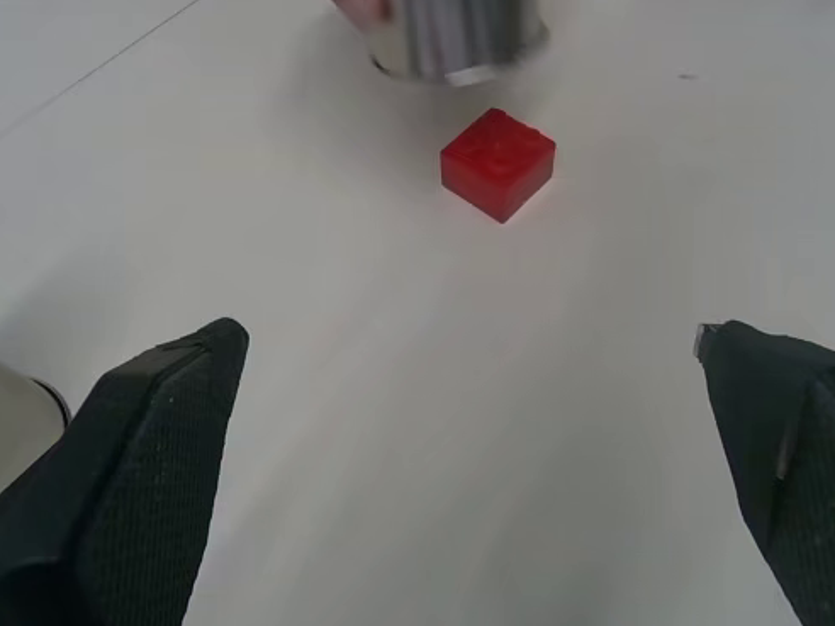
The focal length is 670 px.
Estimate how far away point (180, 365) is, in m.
0.080
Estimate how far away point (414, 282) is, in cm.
24.5
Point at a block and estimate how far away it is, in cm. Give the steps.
Position in the image: (498, 162)
Opposite edges: (457, 137), (538, 189)
Size in the image = √((538 - 457)² + (189 - 137)²) = 96 px
True size ≈ 3.7 cm
Distance from the camera = focal length × true size / size in the image = 670 × 3.7 / 96 = 25.8 cm
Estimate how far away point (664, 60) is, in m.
0.294
